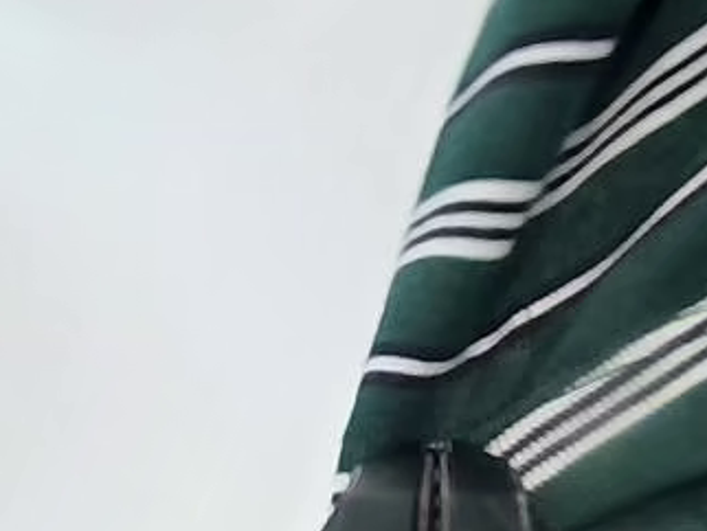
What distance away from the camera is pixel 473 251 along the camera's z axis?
0.101 metres

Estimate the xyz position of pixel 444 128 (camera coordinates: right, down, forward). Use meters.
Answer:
(0.016, -0.023, 0.118)

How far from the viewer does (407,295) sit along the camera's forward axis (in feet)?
0.339

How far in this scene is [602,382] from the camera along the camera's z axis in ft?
0.293

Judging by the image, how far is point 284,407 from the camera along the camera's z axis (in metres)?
0.126

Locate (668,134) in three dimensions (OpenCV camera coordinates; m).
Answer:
(0.046, -0.019, 0.099)

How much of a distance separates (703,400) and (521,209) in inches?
1.52

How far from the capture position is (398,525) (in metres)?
0.065

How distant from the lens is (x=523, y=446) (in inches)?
3.41

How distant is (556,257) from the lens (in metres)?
0.099

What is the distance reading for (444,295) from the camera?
9.9 centimetres

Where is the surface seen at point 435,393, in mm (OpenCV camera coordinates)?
(12, 19, 94)

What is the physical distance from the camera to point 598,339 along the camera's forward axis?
91mm
